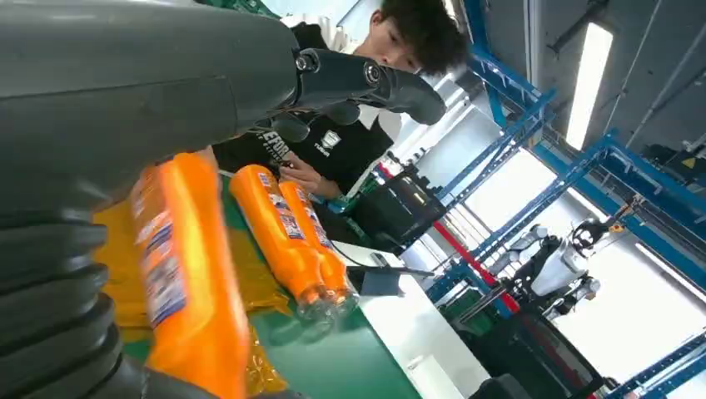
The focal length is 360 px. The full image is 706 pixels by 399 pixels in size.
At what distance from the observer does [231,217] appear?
63.1cm

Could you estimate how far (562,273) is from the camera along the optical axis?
8.643ft

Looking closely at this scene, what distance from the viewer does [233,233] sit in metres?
0.593

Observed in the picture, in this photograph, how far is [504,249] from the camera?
110.18 inches
